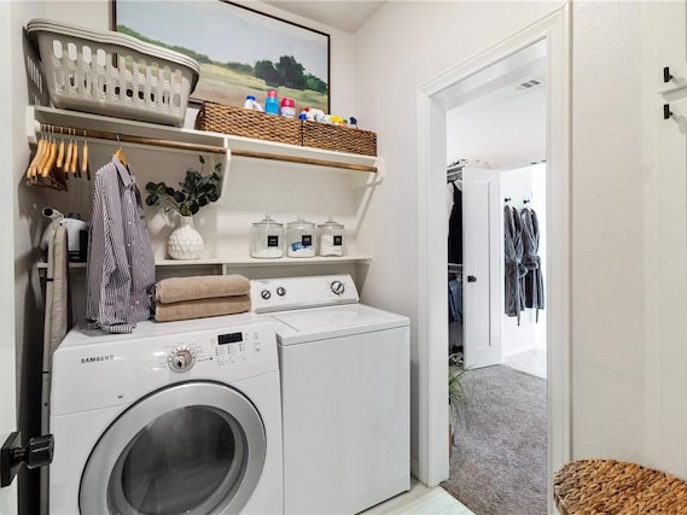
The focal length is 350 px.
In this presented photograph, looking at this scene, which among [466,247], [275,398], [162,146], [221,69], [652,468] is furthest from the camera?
[466,247]

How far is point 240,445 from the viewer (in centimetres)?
136

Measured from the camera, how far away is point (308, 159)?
200 centimetres

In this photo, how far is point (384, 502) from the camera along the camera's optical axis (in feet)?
5.62

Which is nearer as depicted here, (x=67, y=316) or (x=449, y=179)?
(x=67, y=316)

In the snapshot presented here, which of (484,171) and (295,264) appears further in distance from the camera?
(484,171)

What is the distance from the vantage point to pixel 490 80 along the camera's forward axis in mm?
1533

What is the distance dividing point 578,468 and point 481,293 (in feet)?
8.39

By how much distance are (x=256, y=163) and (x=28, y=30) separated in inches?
40.6

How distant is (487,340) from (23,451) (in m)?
3.59

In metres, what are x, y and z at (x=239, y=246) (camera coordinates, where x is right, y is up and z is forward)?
(-0.60, 0.06, 2.07)

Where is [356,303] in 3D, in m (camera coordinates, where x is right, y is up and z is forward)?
(0.09, -0.29, 2.20)

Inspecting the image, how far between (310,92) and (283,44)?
31 cm

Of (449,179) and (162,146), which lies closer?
(162,146)

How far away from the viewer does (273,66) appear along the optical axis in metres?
2.15

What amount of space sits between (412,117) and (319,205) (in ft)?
2.63

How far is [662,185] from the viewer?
0.95 m

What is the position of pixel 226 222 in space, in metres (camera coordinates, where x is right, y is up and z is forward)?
(-0.67, 0.20, 2.03)

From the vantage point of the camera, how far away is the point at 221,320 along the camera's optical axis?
1.51 m

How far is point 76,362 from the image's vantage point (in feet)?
3.65

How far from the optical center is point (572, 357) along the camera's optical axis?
3.83 feet

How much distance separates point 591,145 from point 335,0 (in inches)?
67.3

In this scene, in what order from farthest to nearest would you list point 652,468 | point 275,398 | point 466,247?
point 466,247 > point 275,398 > point 652,468
